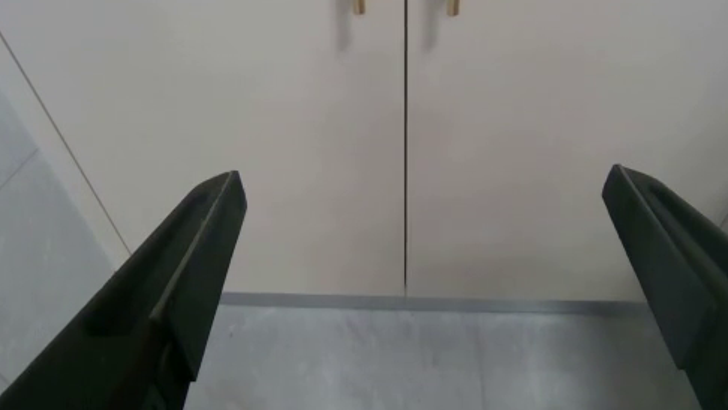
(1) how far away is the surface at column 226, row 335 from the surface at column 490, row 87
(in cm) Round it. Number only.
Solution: 65
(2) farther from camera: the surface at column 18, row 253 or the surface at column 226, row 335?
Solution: surface at column 226, row 335
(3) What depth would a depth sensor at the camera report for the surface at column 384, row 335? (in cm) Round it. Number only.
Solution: 87
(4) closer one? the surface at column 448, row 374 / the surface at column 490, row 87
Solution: surface at column 490, row 87
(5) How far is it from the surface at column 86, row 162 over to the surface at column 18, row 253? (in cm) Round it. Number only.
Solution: 13
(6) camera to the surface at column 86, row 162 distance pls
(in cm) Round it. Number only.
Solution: 60
